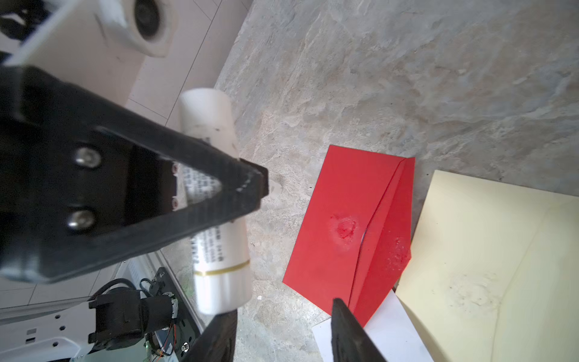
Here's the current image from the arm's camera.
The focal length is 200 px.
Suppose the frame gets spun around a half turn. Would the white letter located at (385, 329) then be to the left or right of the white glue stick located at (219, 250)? left
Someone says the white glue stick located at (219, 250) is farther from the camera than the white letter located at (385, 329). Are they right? no
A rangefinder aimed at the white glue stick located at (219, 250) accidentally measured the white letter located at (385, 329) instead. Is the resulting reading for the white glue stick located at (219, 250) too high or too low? too high
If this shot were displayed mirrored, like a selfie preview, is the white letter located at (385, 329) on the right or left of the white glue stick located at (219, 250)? left
